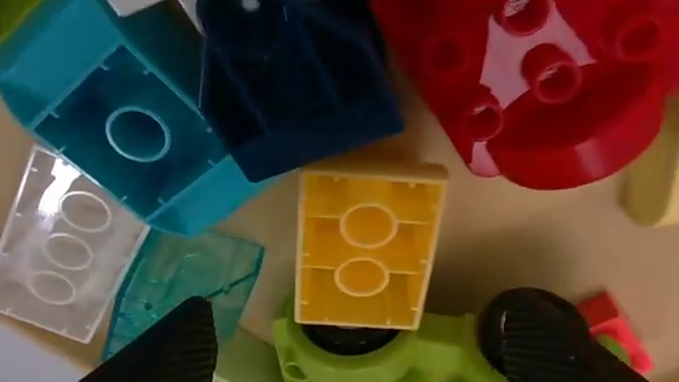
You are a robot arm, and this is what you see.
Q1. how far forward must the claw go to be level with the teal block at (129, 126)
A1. Around 0.9 inches

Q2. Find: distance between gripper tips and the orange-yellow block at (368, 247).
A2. Around 1.1 inches

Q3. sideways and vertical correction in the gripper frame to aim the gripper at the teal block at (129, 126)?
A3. 1.8 inches to the left, 1.2 inches up

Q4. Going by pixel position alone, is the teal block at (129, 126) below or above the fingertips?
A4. Above

